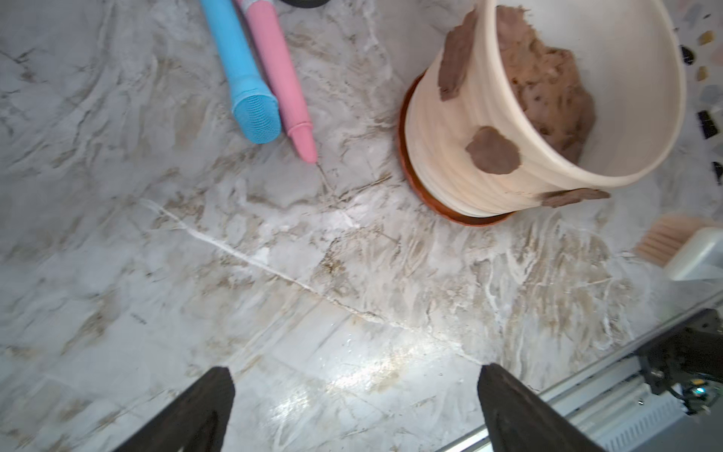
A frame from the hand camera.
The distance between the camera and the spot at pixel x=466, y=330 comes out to 34 centimetres.
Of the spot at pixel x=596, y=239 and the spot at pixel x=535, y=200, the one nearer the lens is the spot at pixel x=535, y=200.
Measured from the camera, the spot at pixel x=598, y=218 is 41 centimetres away.
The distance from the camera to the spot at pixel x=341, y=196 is 32 centimetres.
